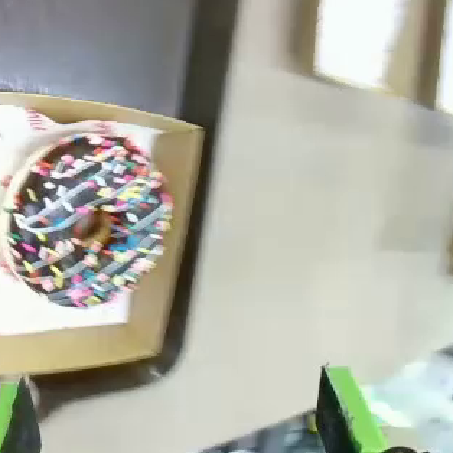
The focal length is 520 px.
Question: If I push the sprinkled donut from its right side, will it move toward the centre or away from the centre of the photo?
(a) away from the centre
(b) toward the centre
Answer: (a)

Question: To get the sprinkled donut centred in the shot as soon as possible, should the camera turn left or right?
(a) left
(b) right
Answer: (a)

